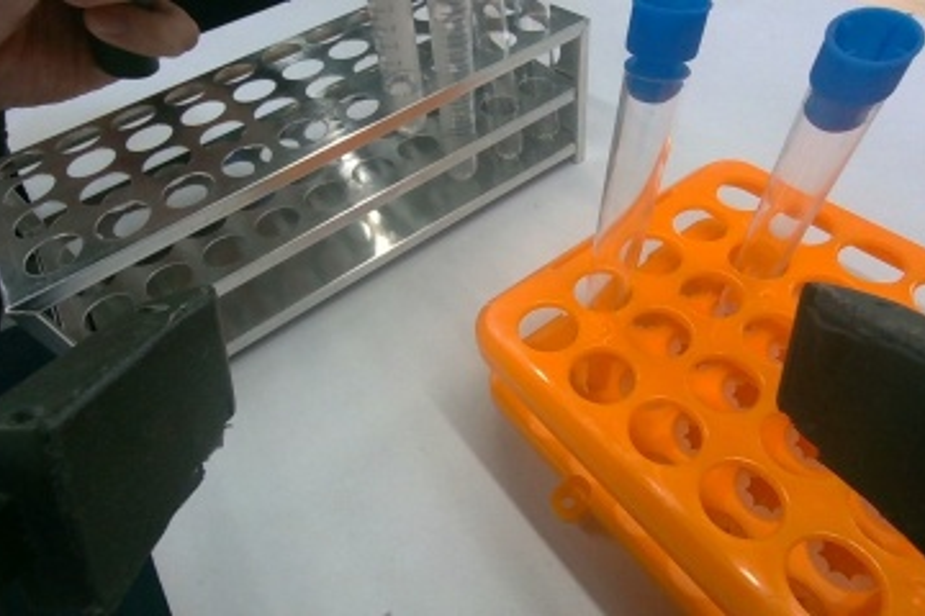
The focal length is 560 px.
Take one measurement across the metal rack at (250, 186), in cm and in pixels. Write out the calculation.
Physical size: about 24.1 cm
Edges: (6, 302), (584, 60)
Size in pixels = sqrt((584 - 6)^2 + (302 - 60)^2) = 627 px
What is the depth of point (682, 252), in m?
0.18
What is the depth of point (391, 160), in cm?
24.2
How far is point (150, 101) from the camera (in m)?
0.24
